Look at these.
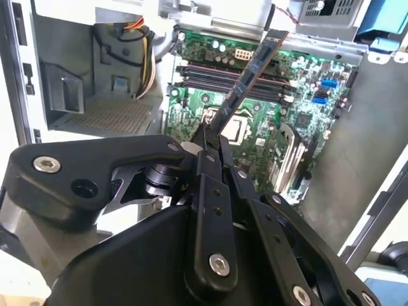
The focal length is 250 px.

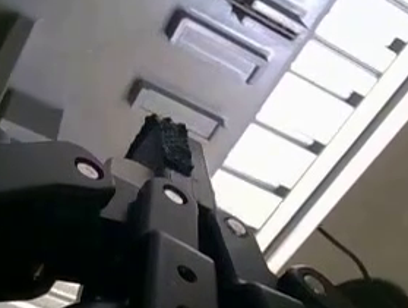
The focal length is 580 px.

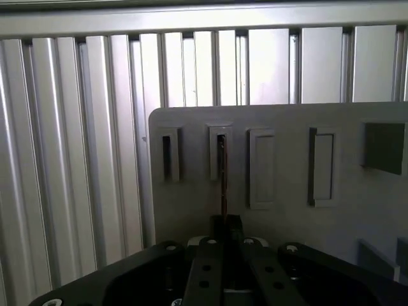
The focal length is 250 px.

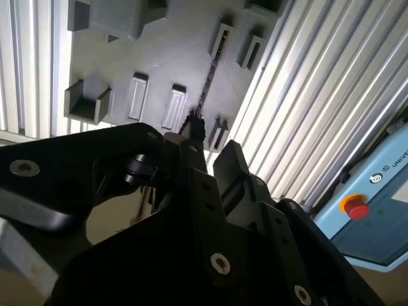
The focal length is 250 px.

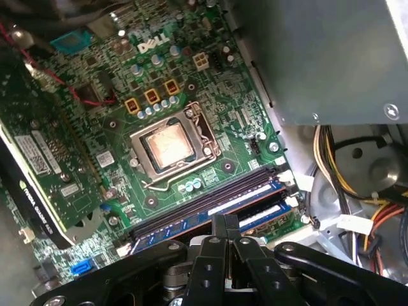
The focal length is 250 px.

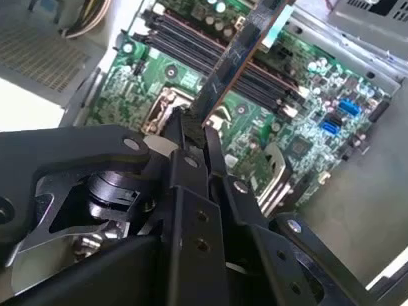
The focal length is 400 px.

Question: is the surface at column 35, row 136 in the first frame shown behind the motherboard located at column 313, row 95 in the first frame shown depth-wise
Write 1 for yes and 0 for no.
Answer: 0

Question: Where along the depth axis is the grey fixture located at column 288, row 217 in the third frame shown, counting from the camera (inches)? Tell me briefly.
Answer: 7.6 inches.

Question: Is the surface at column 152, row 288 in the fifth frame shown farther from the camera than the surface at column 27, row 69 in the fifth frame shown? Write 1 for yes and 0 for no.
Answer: 0

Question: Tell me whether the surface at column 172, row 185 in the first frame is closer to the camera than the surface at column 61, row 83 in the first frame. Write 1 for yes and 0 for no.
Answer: 1

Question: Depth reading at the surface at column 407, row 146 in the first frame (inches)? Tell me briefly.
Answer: About 8.8 inches.

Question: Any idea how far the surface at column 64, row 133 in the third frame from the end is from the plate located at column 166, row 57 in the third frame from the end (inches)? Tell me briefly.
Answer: Around 7.1 inches.

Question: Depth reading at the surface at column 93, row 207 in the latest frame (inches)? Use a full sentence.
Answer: The camera is 4.1 inches from the surface at column 93, row 207 in the latest frame.

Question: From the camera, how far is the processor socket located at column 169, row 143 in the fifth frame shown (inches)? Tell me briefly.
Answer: It's about 8.4 inches away.

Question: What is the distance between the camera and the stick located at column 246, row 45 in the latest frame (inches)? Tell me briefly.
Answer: It's roughly 6.1 inches from the lens.

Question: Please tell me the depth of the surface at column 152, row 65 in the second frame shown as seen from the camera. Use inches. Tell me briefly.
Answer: Its depth is about 13.3 inches.

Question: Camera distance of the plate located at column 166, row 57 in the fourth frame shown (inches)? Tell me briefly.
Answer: Somewhere near 11.3 inches.

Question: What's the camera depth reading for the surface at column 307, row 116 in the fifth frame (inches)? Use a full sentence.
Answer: The camera is 6.5 inches from the surface at column 307, row 116 in the fifth frame.

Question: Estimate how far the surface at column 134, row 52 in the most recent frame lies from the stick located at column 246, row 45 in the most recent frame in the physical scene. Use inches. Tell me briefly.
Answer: About 8.3 inches.

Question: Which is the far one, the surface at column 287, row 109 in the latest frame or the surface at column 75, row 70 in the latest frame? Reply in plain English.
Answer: Probably the surface at column 287, row 109 in the latest frame.

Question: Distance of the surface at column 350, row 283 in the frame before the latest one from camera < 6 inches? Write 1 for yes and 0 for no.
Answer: 1

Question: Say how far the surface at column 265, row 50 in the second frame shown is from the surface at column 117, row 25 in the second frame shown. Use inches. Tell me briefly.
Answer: Around 3.4 inches, point to point.

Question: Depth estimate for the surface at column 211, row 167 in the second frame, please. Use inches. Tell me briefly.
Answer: 15.0 inches from the camera.

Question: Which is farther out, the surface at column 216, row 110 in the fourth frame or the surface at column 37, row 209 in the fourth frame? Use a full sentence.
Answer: That's the surface at column 216, row 110 in the fourth frame.

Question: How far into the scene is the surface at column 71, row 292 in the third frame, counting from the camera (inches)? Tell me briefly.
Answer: I'd say 3.1 inches.

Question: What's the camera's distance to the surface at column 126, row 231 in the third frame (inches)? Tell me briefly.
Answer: Depth: 8.0 inches.

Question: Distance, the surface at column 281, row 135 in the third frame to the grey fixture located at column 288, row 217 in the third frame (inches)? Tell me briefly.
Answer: They're about 2.5 inches apart.

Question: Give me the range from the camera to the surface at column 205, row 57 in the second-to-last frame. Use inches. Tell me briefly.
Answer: The depth is 7.8 inches.

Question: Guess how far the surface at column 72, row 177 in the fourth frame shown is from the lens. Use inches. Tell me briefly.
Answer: It's roughly 2.8 inches from the lens.

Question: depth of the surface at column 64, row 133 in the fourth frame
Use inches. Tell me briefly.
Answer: Roughly 13.7 inches from the viewpoint.

